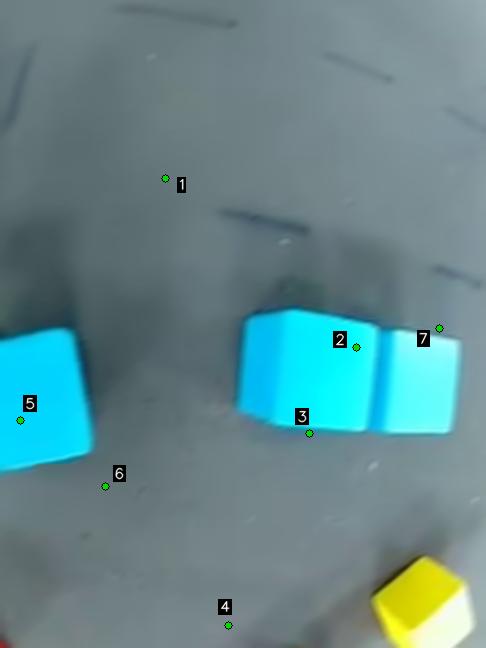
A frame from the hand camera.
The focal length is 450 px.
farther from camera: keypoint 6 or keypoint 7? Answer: keypoint 7
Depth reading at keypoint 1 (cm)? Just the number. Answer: 13.8
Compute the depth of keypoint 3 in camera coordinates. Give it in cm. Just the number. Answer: 15.0
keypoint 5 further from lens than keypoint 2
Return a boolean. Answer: False
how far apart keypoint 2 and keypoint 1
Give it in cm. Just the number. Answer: 7.7
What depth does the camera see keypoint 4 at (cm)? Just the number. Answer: 13.7
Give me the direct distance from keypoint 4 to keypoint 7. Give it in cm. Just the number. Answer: 14.1
